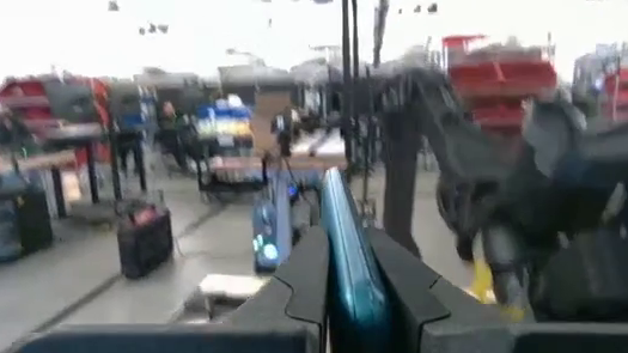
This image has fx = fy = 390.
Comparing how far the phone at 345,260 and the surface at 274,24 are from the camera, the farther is the surface at 274,24.
